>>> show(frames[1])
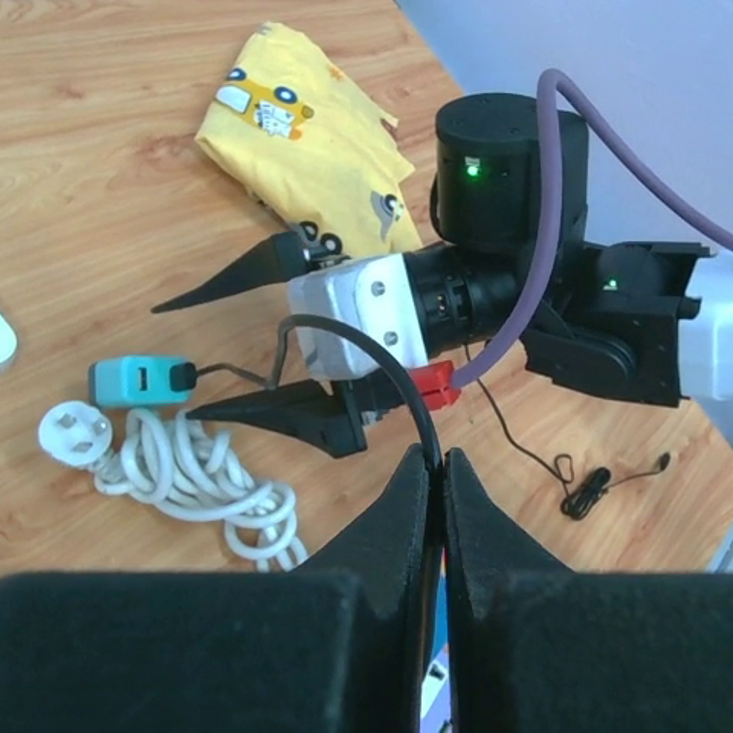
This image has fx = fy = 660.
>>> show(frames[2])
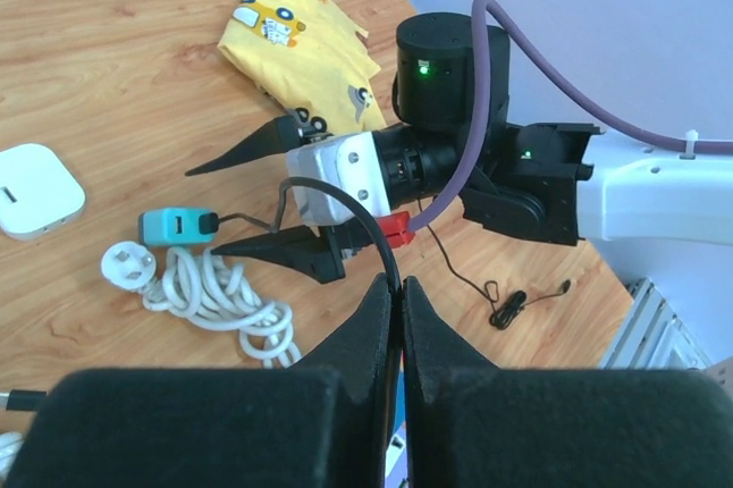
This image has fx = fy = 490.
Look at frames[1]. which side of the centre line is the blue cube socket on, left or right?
left

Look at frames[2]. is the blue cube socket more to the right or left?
left

